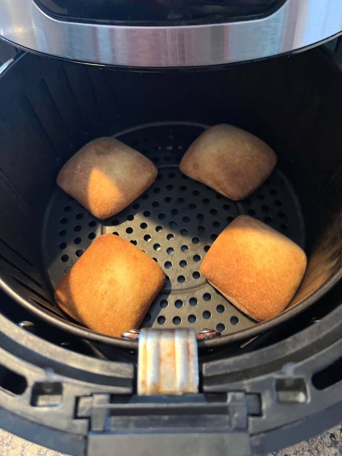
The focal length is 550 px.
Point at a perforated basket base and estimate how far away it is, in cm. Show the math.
Pixel: (172, 229)
Endpoints: (44, 226), (303, 234)
Apparent size = √((303 − 44)² + (234 − 226)²) = 259 px
Real size ≈ 20.8 cm
Depth = focal length × real size / apparent size = 550 × 20.8 / 259 = 44.2 cm
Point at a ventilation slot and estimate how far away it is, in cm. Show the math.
Pixel: (291, 390)
Endpoints: (275, 388), (307, 393)
Apparent size = √((307 − 275)² + (393 − 388)²) = 32 px
Real size ≈ 1.6 cm
Depth = focal length × real size / apparent size = 550 × 1.6 / 32 = 27.5 cm
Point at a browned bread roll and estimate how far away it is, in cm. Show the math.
Pixel: (110, 286)
Endpoints: (65, 313), (153, 260)
Apparent size = √((153 − 65)² + (313 − 260)²) = 103 px
Real size ≈ 7.1 cm
Depth = focal length × real size / apparent size = 550 × 7.1 / 103 = 37.9 cm
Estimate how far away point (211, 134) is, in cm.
44.1
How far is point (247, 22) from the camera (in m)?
0.281
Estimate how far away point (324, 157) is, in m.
0.393
